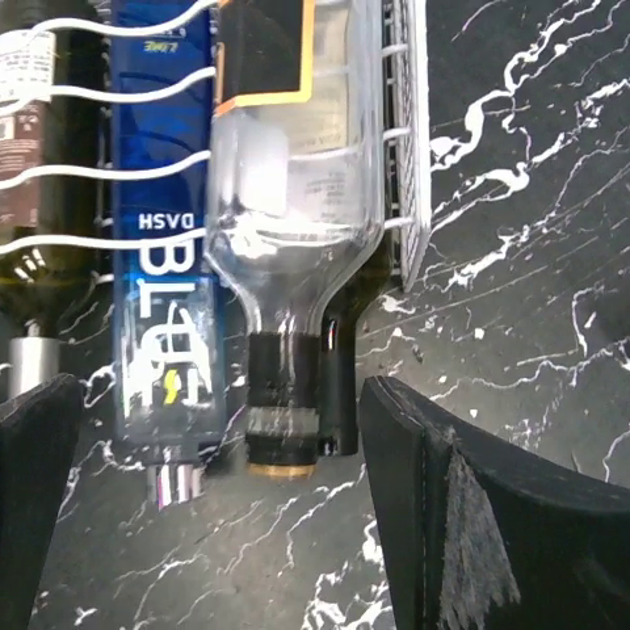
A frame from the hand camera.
<question>Going left to right through the image, is the blue bottle located at (x=171, y=416) the first of the dark bottle located at (x=40, y=278) and the blue bottle located at (x=171, y=416) you would count?</question>
<answer>no</answer>
<question>After a horizontal flip of the image, would the blue bottle located at (x=171, y=416) sit on the right side of the dark bottle located at (x=40, y=278)?</question>
<answer>no</answer>
